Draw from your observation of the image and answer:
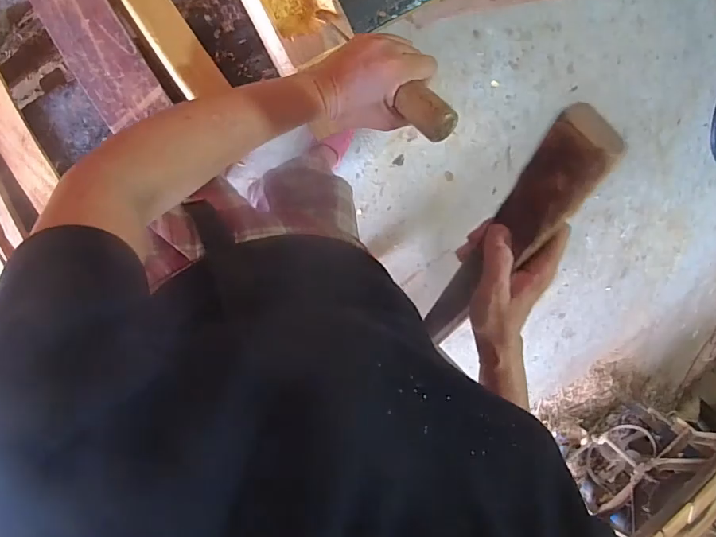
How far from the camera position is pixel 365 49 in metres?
0.387

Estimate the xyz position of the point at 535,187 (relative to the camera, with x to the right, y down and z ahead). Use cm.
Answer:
(12.2, -5.3, 31.8)

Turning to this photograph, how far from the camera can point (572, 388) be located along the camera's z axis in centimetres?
210.4

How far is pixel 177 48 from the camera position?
44.2cm

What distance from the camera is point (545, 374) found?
199.5 centimetres

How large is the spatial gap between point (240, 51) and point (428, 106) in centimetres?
23.7

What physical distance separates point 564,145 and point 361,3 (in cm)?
34.2

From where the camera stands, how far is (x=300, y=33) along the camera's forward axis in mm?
459

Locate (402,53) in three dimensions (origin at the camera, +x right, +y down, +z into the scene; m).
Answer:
(0.037, -0.175, 0.375)

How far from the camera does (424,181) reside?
1.387 metres

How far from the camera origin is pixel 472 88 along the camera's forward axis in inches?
51.68

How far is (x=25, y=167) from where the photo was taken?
1.449ft

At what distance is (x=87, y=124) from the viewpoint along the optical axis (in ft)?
1.508

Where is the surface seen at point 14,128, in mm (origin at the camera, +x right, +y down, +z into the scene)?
(-380, -138, 426)
